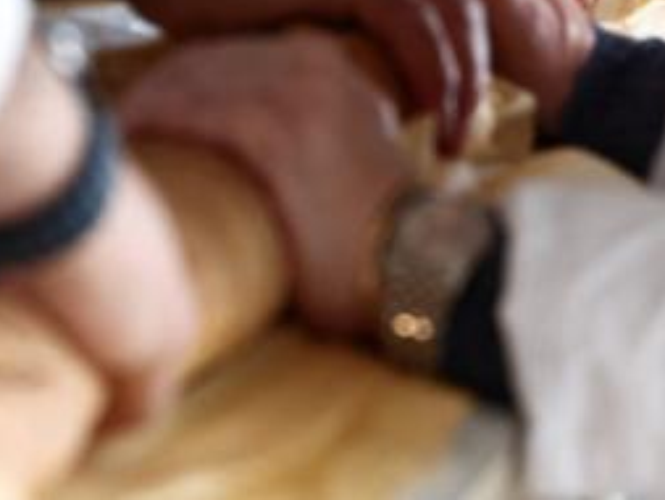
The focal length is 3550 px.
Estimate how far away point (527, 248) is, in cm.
113.3
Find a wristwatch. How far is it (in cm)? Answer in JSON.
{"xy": [32, 227], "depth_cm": 102.5}
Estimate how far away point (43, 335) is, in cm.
104.7
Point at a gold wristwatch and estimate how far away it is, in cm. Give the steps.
Location: (427, 269)
Opposite edges: (400, 364), (450, 193)
Size in pixels = √((450 − 400)² + (364 − 193)²) = 178 px
Real size ≈ 5.7 cm
Depth = focal length × real size / size in pixels = 3550 × 5.7 / 178 = 113.7 cm
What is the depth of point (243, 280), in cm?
111.2
